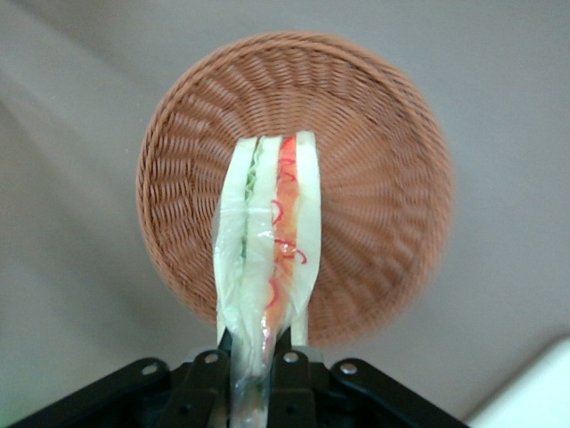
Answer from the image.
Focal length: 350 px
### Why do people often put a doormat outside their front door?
It lets people wipe dirt and water off their shoes before they come inside.

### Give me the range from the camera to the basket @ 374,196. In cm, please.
About 34.6 cm.

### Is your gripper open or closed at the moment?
It is closed around the end of a clear plastic wrapper.

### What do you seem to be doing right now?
I seem to be moving a wrapped sandwich into or out of a round wicker basket.

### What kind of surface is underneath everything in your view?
It is a plain, smooth, light grey surface.

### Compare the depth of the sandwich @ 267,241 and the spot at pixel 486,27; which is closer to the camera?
The sandwich @ 267,241.

